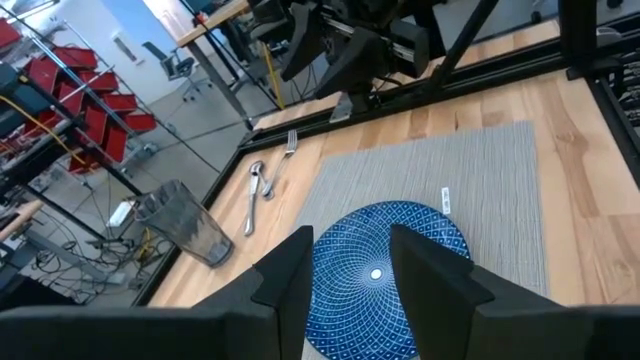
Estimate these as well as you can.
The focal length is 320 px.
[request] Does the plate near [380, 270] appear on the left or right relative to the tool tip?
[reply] right
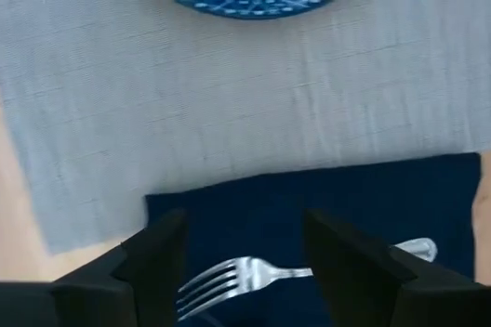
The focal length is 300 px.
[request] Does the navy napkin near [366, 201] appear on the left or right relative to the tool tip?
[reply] right
